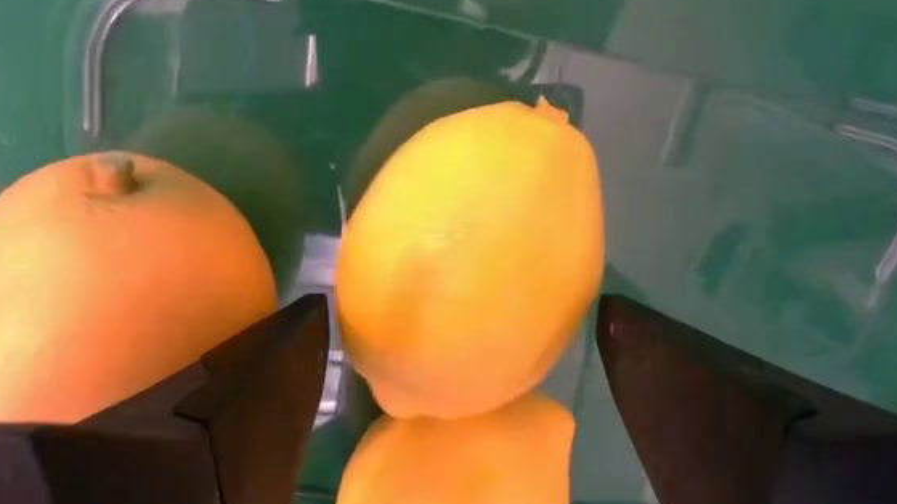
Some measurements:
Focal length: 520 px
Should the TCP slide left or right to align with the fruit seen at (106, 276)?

left

